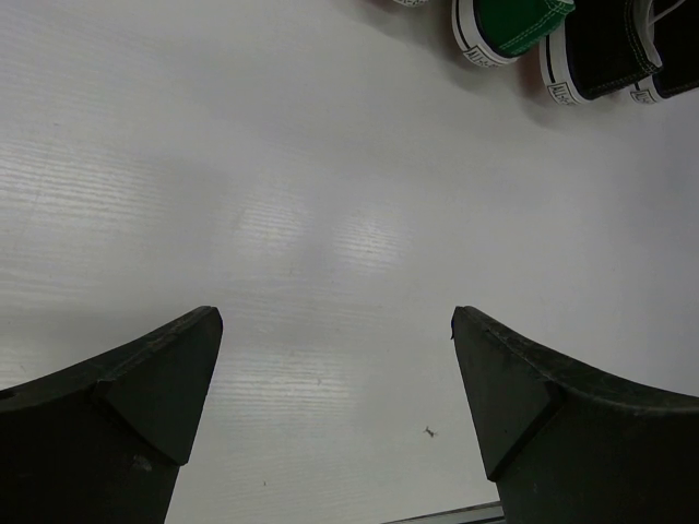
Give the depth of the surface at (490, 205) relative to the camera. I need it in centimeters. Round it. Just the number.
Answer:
38
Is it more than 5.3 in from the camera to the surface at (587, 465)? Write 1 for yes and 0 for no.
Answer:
0
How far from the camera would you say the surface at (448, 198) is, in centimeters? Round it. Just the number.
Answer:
36
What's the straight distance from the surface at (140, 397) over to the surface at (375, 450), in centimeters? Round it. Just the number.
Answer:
27
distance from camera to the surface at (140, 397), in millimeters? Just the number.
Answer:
95
